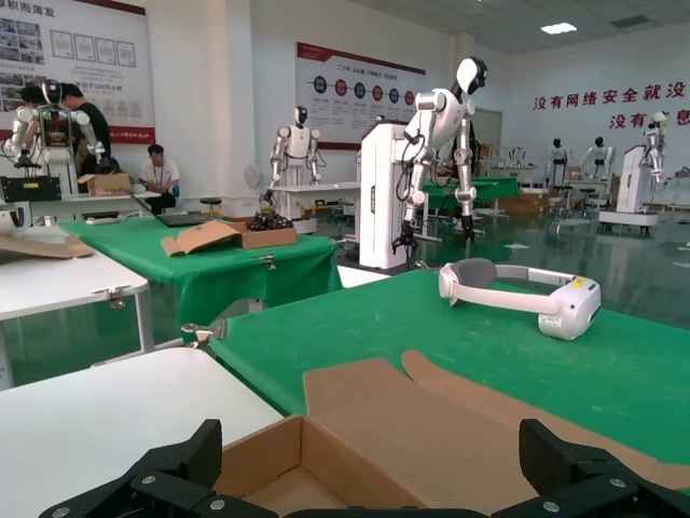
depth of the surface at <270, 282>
About 1.20 metres.
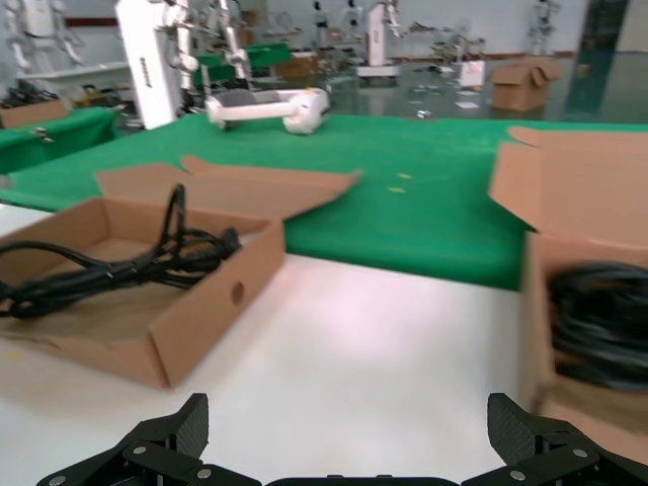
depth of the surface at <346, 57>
About 6.84 metres.
